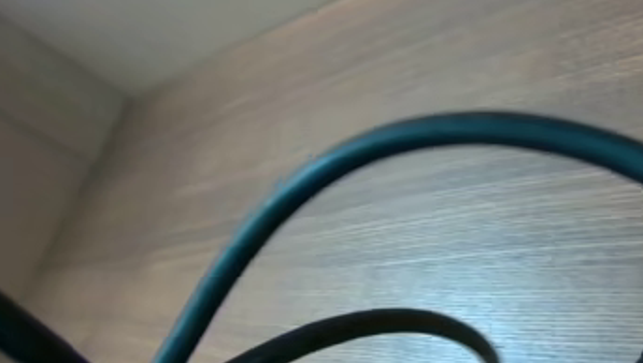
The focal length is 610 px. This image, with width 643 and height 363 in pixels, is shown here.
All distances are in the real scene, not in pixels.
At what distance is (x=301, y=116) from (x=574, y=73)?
0.851 feet

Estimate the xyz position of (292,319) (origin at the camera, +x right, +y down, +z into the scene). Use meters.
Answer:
(-0.017, 0.090, 0.404)

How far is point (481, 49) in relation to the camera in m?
0.397

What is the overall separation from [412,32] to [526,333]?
0.275 metres

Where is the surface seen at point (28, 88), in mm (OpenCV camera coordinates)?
(-371, -119, 859)

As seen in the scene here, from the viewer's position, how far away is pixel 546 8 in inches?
14.45

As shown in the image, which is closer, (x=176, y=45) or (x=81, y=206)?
(x=176, y=45)

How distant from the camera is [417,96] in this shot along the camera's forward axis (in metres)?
0.422

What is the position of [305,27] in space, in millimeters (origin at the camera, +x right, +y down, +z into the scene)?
(-13, -154, 619)

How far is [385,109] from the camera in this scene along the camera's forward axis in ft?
1.457

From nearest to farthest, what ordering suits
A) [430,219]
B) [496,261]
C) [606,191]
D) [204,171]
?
[606,191], [496,261], [430,219], [204,171]

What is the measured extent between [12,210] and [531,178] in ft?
2.373

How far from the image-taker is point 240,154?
0.581 metres

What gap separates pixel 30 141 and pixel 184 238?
0.384 meters

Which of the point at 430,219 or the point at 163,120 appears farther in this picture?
the point at 163,120

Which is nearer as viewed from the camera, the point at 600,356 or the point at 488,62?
the point at 600,356

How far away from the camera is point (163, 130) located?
0.770m

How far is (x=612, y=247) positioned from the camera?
25.6cm

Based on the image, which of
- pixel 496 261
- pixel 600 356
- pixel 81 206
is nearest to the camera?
pixel 600 356

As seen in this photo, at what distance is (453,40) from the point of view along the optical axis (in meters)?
0.425

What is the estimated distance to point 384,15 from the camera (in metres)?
0.515

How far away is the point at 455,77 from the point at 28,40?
0.662 meters

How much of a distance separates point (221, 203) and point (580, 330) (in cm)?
37.3
